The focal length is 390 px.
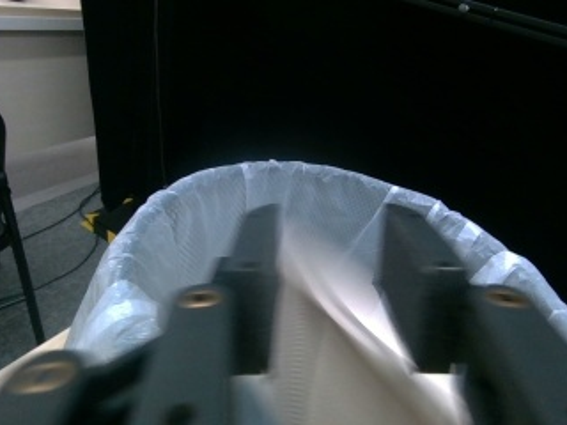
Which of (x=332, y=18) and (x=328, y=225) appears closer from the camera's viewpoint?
(x=328, y=225)

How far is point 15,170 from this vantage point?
1612 millimetres

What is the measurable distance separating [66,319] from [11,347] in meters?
0.16

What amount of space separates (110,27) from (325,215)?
3.781 feet

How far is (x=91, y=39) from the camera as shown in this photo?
1135mm

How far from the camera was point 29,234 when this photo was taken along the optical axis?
4.996 ft

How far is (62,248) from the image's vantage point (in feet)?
4.93

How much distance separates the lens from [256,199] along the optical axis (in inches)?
10.84

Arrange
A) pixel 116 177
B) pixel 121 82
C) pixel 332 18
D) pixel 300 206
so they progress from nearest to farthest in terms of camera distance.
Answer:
pixel 300 206 → pixel 332 18 → pixel 121 82 → pixel 116 177

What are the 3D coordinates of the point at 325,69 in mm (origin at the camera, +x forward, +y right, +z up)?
(1130, 124, 421)

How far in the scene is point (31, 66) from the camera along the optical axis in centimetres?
141.3

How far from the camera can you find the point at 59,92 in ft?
5.08

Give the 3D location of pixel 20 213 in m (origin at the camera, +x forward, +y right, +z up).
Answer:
(1.614, -1.089, -0.003)

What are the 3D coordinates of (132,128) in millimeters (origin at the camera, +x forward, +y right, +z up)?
(1394, -543, 302)

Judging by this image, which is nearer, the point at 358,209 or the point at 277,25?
the point at 358,209

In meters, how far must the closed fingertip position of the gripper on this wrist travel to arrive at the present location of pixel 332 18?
1.11

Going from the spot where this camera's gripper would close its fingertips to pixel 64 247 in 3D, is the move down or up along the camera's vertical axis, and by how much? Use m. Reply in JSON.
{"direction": "down", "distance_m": 0.127}

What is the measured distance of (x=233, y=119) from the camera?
1.37 m

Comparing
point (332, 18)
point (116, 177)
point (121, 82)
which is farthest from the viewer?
point (116, 177)

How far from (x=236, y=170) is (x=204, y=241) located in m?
0.05

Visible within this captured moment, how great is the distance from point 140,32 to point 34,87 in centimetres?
54.6

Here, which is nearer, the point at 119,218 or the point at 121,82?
the point at 121,82

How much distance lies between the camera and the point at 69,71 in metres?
1.54

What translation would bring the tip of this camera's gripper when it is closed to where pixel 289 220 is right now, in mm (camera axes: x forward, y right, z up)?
(184, -8, 1)

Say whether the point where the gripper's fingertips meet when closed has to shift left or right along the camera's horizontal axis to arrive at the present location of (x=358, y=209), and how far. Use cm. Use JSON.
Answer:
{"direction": "right", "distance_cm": 4.6}

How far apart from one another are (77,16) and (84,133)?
0.49 metres

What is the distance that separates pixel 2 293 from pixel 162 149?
28.04 inches
